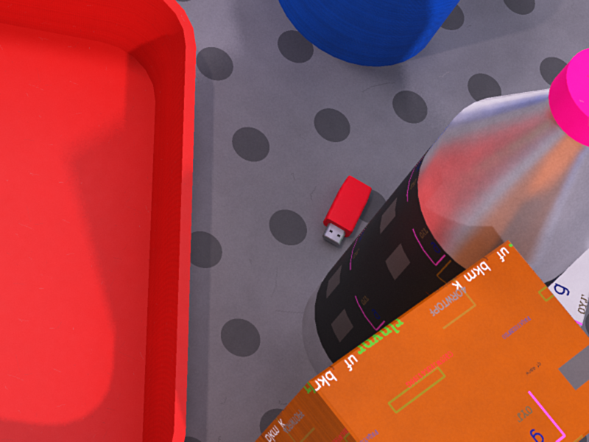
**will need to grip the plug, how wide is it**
Around 1.2cm.

